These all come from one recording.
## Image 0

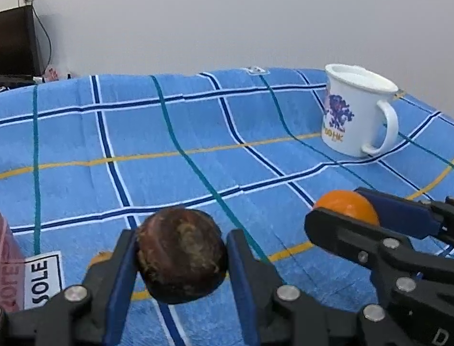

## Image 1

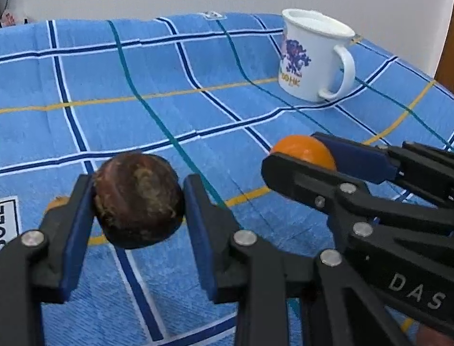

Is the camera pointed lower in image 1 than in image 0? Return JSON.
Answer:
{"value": "yes"}
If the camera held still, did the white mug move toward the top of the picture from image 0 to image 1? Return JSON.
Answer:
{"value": "yes"}
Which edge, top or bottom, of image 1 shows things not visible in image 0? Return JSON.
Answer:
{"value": "bottom"}
